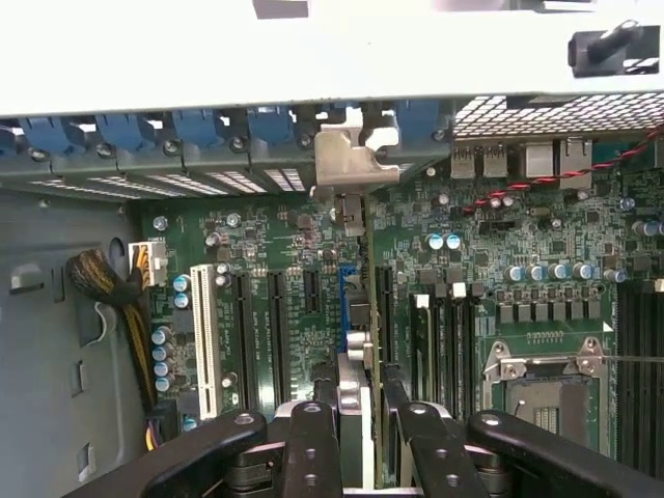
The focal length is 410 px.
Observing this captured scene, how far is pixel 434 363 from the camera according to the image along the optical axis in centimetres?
23.7

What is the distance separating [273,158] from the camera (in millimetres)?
125

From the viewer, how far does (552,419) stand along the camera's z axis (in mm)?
242

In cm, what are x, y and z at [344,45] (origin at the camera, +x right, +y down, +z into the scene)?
(0.3, -4.2, 8.2)

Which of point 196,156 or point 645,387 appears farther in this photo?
point 645,387

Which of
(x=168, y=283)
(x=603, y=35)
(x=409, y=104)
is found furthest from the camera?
(x=168, y=283)

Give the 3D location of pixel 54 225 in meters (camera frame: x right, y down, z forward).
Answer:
(-0.114, -0.012, 0.166)

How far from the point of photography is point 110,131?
110mm

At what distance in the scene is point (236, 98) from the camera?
0.271 ft

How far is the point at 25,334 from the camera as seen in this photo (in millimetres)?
148

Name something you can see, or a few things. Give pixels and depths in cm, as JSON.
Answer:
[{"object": "empty processor socket", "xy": [545, 389], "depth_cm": 24.0}, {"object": "card", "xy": [355, 398], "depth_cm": 12.5}, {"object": "motherboard", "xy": [519, 239], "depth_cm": 23.7}]

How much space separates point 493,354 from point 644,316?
9.2 cm

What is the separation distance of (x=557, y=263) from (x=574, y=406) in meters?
0.087

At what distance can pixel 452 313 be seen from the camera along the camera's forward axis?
234mm

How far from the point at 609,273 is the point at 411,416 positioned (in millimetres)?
196

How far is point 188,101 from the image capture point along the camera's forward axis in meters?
0.082

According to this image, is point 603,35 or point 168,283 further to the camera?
point 168,283

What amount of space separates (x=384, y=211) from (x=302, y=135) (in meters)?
0.118
